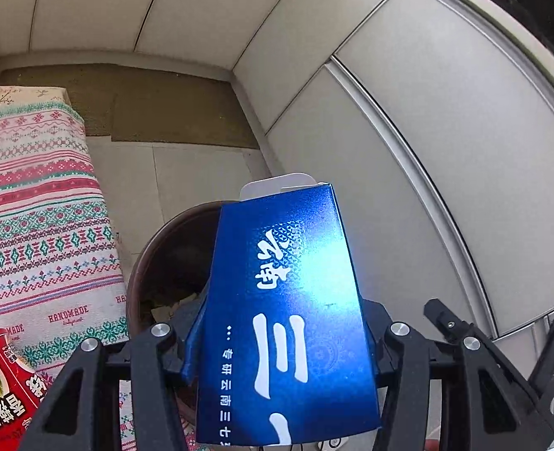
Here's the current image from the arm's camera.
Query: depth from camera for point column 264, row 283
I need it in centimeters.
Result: Estimated at 9.8 centimeters.
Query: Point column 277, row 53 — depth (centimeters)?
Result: The depth is 66.6 centimeters.
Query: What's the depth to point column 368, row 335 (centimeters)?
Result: Around 7.7 centimeters.
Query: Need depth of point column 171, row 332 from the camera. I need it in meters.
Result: It's roughly 0.077 meters from the lens.
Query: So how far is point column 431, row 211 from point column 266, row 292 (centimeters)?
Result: Close to 42.7 centimeters.
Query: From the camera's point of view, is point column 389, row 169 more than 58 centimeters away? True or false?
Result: False
